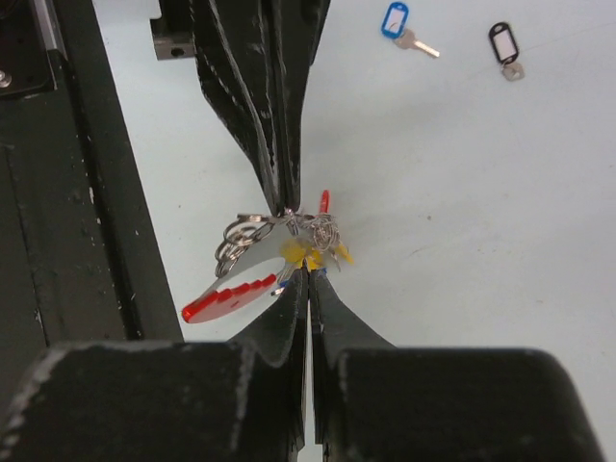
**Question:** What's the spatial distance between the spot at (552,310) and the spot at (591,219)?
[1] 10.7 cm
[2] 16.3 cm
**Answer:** 1

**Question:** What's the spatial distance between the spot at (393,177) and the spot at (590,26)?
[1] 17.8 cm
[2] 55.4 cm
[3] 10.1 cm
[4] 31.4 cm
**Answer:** 4

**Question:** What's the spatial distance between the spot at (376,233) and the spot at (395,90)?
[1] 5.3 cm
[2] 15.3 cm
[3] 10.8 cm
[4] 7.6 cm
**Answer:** 2

